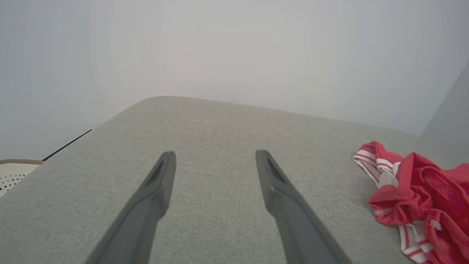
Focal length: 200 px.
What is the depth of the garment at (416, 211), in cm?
21.8
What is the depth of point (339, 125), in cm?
45.2
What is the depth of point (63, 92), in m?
0.807
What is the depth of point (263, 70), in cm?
68.6
